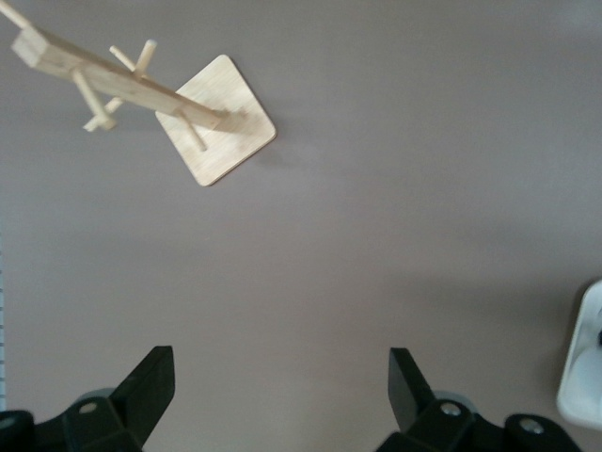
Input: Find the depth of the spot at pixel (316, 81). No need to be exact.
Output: 58 cm
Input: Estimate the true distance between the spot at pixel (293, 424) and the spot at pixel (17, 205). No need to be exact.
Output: 69 cm
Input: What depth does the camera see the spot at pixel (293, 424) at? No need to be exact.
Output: 65 cm
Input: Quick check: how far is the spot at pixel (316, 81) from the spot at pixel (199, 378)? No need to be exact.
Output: 57 cm
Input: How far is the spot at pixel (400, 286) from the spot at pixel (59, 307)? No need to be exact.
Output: 67 cm
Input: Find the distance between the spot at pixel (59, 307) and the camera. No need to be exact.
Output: 73 cm
